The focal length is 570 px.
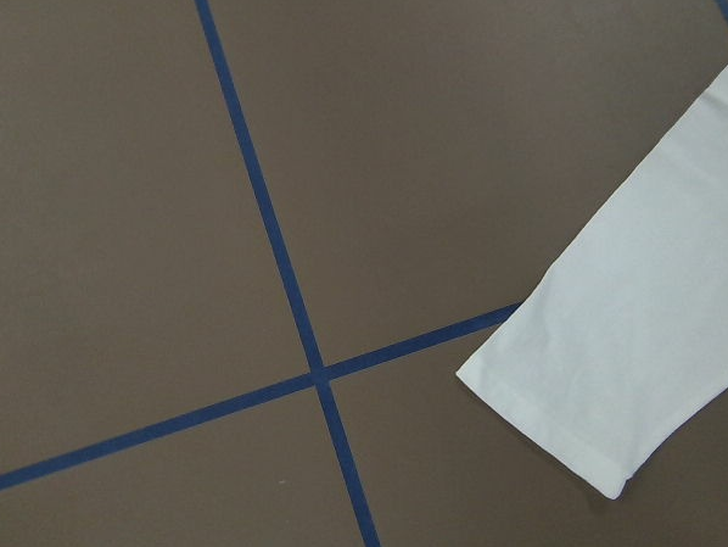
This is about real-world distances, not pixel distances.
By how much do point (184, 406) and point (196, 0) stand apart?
0.32 metres

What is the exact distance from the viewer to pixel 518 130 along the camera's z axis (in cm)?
43.1

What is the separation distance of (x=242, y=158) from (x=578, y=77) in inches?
10.56

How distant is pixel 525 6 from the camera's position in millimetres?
452

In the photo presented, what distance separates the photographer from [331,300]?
1.342ft

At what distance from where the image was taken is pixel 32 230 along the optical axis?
1.389ft

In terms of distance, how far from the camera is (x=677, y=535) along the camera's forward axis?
1.225ft

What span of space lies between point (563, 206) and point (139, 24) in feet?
1.19

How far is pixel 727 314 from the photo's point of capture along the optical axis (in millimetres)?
400

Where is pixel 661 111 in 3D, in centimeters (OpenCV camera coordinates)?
(22.9, -12.5, 43.2)

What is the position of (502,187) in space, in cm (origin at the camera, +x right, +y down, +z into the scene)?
(10.4, -6.5, 42.3)

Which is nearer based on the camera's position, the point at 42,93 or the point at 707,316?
the point at 707,316

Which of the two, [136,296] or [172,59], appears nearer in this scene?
[136,296]

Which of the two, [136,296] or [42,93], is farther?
[42,93]

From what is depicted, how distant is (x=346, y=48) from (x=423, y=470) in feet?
1.06

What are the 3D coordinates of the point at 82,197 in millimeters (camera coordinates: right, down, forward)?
(-212, -57, 427)

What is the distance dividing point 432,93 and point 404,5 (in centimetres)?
8.0

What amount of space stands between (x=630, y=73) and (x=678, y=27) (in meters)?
0.06

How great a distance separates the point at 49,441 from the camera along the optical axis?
394 mm

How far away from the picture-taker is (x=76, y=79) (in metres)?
0.45

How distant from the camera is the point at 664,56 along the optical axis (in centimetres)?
44.1
